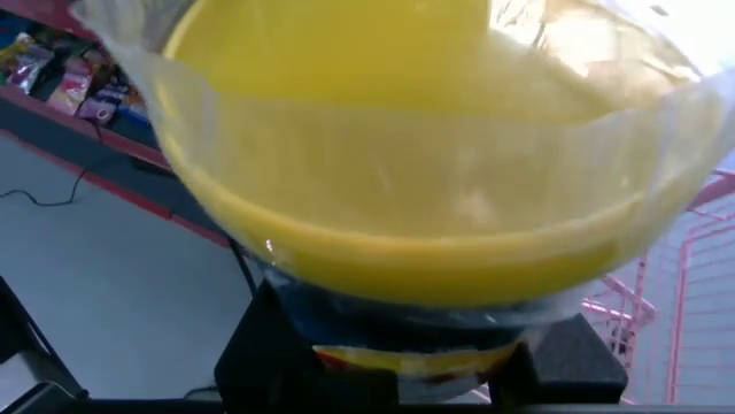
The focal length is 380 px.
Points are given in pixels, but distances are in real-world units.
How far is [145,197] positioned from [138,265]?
0.24m

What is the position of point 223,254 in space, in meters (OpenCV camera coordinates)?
(-0.483, 0.155, 1.296)

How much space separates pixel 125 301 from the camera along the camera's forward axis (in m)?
1.27

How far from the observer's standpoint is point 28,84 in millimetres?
1042

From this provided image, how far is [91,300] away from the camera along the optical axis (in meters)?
1.29

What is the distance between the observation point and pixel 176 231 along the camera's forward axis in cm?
135.2

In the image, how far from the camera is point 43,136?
1.49m

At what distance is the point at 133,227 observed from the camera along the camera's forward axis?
137.7 cm

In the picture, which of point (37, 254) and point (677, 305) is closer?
point (677, 305)

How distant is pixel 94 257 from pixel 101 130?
0.60m

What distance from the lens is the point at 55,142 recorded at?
4.829 feet

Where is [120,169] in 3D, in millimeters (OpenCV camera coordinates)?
(-893, -144, 1383)

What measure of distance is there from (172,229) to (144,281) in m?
0.20

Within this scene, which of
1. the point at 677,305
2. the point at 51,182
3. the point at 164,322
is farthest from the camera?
the point at 51,182

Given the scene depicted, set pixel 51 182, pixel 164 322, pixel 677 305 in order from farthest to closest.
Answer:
pixel 51 182
pixel 164 322
pixel 677 305

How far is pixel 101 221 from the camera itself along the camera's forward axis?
140.2cm

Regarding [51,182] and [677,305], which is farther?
[51,182]

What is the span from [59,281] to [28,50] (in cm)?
75.1

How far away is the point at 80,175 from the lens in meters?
1.42

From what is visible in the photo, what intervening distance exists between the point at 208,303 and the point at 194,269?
0.13 meters

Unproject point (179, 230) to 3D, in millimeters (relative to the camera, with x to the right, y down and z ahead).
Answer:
(-660, 76, 1352)

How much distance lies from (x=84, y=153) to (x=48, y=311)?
1.874 feet
